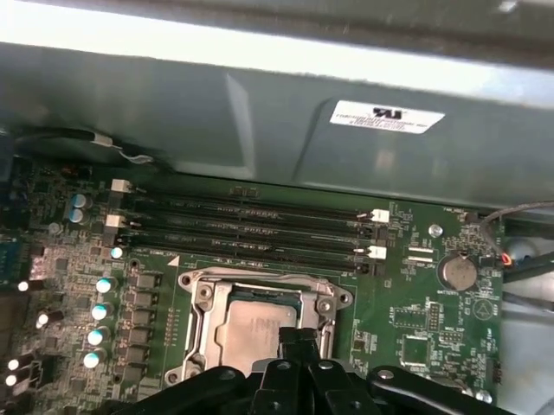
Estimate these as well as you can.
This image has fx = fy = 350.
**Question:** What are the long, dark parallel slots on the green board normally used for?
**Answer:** Holding memory modules.

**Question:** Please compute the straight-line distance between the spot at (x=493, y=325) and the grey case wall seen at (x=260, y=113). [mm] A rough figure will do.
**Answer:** 193 mm

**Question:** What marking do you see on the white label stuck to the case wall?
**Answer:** It has a bold black logo with lines of small print below it.

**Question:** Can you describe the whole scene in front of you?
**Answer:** I'm looking down at a green circuit board fitted inside a grey metal case. A processor sits in a metal frame near the middle, with long dark slots beyond it and many small components to the left. My black gripper is at the bottom of the view.

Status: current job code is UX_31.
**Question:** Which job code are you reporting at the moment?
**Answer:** The current job code is UX_31.

